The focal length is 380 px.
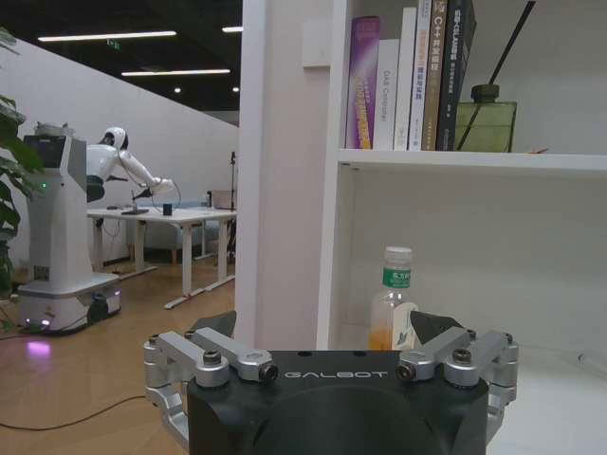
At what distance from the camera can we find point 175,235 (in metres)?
4.565

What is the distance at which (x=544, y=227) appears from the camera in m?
0.694

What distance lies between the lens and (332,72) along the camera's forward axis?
1.719ft

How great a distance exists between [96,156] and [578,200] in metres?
2.945

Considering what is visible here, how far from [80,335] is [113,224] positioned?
7.237ft

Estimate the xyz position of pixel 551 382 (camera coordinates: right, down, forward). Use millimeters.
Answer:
(395, 241, 590)

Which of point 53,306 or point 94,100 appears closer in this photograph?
point 53,306

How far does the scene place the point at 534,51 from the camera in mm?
668

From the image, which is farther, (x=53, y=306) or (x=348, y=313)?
(x=53, y=306)

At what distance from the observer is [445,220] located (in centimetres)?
73.6

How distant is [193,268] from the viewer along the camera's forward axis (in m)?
4.464

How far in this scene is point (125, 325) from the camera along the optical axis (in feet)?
8.795

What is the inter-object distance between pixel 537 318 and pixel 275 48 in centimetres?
76.4

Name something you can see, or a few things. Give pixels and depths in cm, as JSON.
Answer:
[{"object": "juice bottle", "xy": [391, 314], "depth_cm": 54.3}]

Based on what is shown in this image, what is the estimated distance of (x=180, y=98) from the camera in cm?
649.0

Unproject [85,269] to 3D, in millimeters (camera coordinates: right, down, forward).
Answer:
(-1525, 263, 2588)

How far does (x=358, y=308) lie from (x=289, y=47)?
575mm

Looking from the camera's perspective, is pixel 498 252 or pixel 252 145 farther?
pixel 252 145
